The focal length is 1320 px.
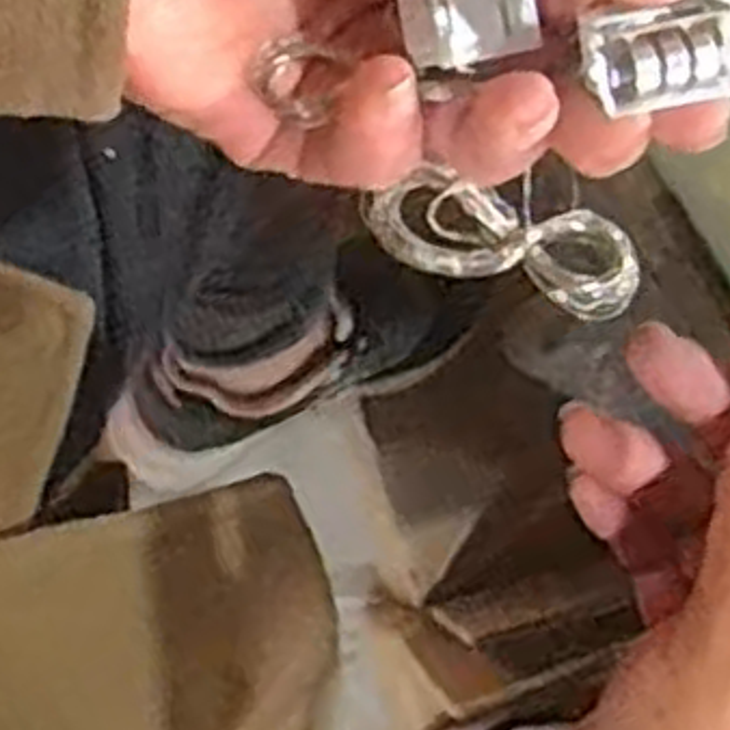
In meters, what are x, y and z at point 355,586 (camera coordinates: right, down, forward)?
(-0.009, 0.163, 1.012)

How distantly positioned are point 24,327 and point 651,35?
23.6 cm

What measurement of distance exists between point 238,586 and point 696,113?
208 millimetres

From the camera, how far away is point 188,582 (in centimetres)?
37.2

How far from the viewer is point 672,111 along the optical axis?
0.763ft

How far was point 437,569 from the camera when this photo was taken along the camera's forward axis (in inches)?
33.76

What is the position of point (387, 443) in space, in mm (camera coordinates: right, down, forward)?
(13, 50, 877)

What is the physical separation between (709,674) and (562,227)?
8.8cm

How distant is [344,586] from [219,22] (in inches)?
31.67

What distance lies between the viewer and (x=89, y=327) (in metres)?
0.41

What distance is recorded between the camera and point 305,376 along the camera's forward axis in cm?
74.0

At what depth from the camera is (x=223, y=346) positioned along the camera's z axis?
0.68m

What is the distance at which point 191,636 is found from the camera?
366mm

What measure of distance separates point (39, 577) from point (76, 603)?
0.01 meters

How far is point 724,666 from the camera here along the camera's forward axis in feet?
0.83

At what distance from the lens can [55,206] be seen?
40.3 cm

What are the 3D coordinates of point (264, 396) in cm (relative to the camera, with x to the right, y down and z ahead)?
(-5.7, 1.7, 74.3)
